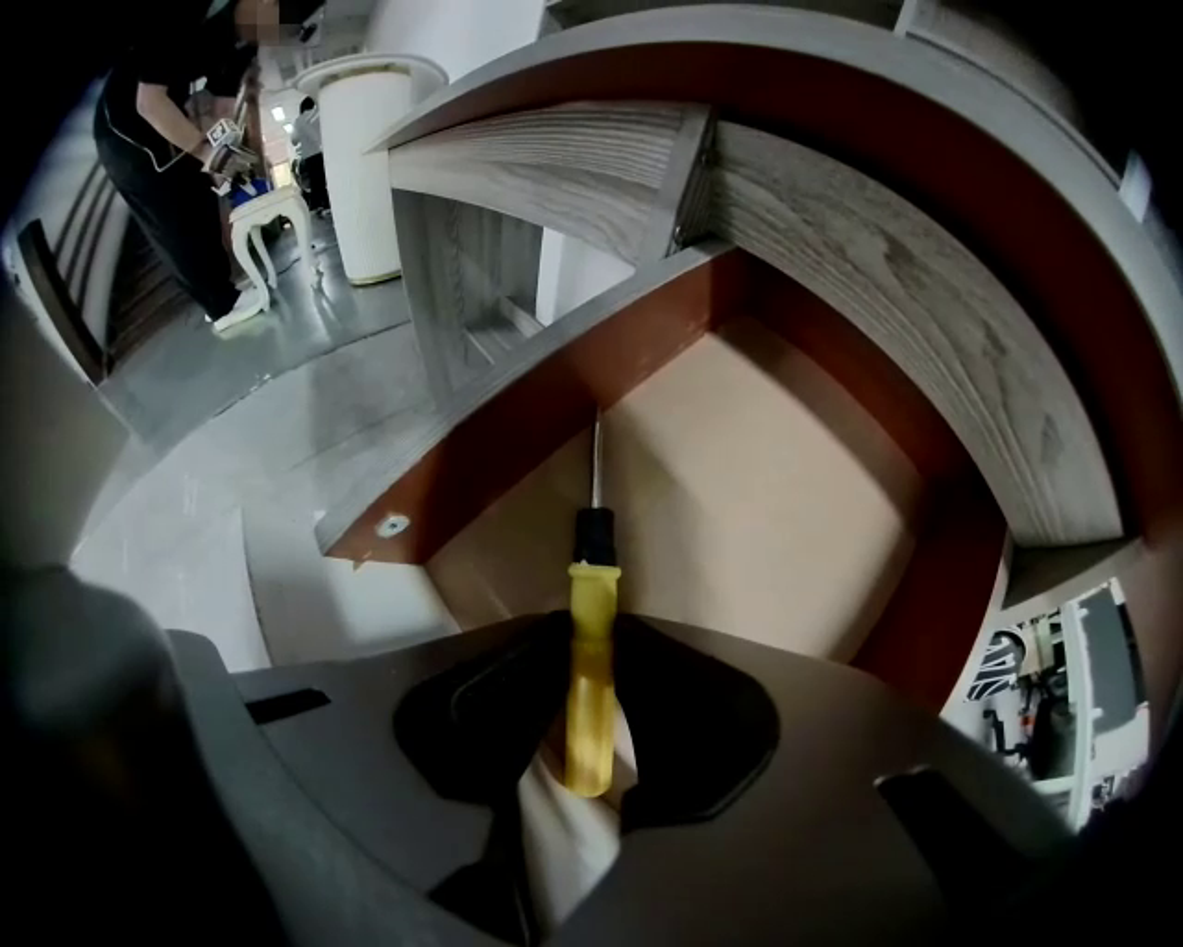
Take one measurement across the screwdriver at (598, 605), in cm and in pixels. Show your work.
True size ≈ 1.7 cm
Edges: (572, 605), (617, 606)
Apparent size = √((617 - 572)² + (606 - 605)²) = 45 px
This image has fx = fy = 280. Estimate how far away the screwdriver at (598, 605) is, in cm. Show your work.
Depth = focal length · true size / apparent size = 280 · 1.7 / 45 = 10.6 cm
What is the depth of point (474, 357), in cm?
70.9
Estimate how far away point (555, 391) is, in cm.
9.6
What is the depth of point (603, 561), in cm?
10.5
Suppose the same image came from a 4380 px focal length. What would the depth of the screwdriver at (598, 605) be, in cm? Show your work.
Depth = focal length · true size / apparent size = 4380 · 1.7 / 45 = 165.5 cm
